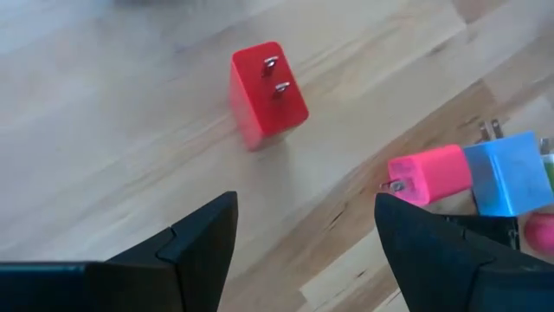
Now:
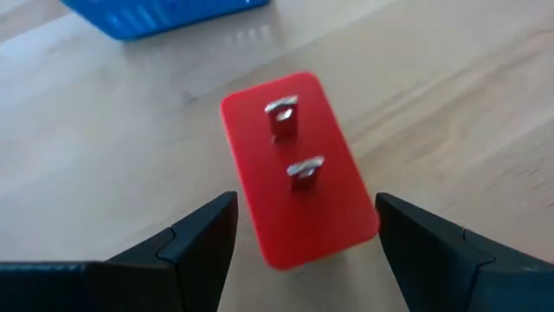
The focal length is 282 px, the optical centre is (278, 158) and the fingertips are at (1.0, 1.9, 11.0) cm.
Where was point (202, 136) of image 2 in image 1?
[192, 77]
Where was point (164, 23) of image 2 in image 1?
out of view
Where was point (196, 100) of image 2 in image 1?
[184, 51]
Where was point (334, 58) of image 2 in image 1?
[278, 25]
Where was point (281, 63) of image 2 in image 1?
[244, 26]
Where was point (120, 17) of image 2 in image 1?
out of view
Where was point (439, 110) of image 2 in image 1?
[338, 65]
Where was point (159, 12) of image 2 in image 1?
out of view
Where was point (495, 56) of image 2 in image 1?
[371, 32]
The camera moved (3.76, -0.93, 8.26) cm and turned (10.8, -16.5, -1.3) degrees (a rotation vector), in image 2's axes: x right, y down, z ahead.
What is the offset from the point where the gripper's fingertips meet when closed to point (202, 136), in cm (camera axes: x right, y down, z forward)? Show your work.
Same point in image 1: (192, 77)
Lens distortion: small
Corrected for the turn = (192, 77) rotated by (-10.8, 16.5, 1.3) degrees = (279, 134)
Shift in x = 279 − 202 = 77 px
Pixels from centre = 279 − 278 = 1 px
Depth = (focal length × move right − pixels from centre × move ahead) ÷ shift = (282 × 3.76 − 1 × 8.26) ÷ 77 = (1060.32 − 8.26) ÷ 77 = 1052.06 ÷ 77 = 13.7 cm
Right of the camera = (x − centre x) × depth ÷ focal length = (202 − 278) × 13.7 ÷ 282 = -3.7 cm
Down from the camera = (y − centre y) × depth ÷ focal length = (136 − 158) × 13.7 ÷ 282 = -1.1 cm
From the fingertips = (right, down, depth) − fingertips = (-3.7, -1.1, 13.7) − (1.0, 1.9, 11.0) = (-4.7, -3.0, 2.7) cm
Between the fingers? no
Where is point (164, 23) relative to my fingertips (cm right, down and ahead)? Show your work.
Same point in image 1: out of view, so can't triangulate
Depth by eye ≈ 14.0 cm
Right of the camera = (x − centre x) × depth ÷ focal length = (164 − 278) × 14.0 ÷ 282 = -5.7 cm
Down from the camera = (y − centre y) × depth ÷ focal length = (23 − 158) × 14.0 ÷ 282 = -6.7 cm
From the fingertips = (right, down, depth) − fingertips = (-5.7, -6.7, 14.0) − (1.0, 1.9, 11.0) = (-6.7, -8.6, 3.0) cm
Between the fingers? no
